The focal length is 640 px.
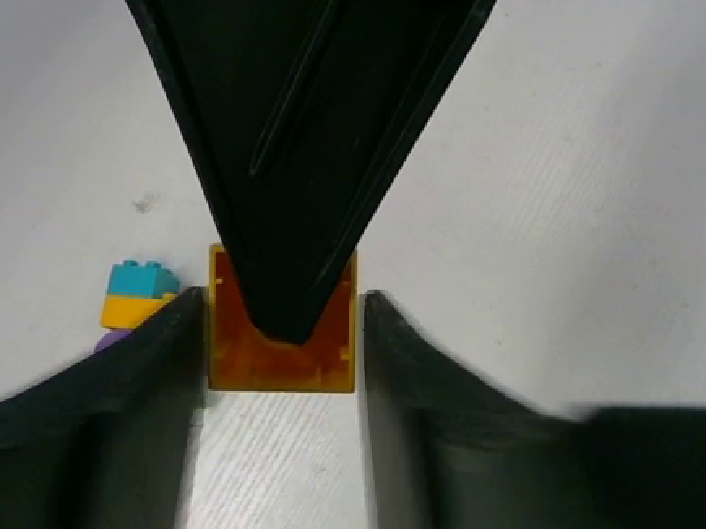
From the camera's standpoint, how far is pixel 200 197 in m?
0.418

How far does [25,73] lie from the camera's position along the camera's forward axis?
19.02 inches

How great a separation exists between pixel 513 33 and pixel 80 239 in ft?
1.055

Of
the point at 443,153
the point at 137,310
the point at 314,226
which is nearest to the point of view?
the point at 314,226

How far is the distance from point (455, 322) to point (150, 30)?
0.283 metres

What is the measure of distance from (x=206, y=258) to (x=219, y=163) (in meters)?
0.292

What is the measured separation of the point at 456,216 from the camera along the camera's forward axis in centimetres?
38.1

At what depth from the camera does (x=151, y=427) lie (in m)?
0.104

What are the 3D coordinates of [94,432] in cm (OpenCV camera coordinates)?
(-3.1, 2.0, 7.5)

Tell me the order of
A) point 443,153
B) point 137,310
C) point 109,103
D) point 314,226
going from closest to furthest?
point 314,226 → point 137,310 → point 443,153 → point 109,103

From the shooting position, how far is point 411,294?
37.2 cm

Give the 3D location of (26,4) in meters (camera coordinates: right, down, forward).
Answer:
(-0.278, -0.223, 0.508)

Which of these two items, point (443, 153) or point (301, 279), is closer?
point (301, 279)

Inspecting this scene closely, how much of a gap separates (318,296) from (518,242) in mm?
262

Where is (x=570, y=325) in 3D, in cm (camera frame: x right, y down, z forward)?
(11.6, 3.2, 35.1)

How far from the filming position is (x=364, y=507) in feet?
1.125

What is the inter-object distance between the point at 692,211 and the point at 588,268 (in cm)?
6.4

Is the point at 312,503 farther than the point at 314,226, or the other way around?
the point at 312,503

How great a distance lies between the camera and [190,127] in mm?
113

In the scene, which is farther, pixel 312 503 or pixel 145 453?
pixel 312 503

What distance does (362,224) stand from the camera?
12.4cm

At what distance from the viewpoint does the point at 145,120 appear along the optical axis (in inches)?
17.53

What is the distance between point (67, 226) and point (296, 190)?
1.192 feet
